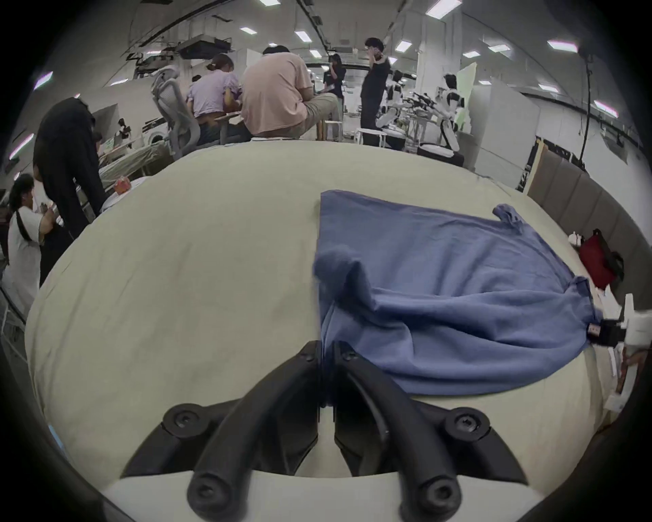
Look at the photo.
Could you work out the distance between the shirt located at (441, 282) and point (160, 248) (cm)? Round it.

about 38 cm

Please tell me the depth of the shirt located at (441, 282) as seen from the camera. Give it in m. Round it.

about 0.19 m

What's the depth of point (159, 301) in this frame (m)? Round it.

about 0.16 m

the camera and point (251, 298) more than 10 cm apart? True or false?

true

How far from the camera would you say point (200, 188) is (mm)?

about 373 mm

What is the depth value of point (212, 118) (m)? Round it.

about 1.01 m

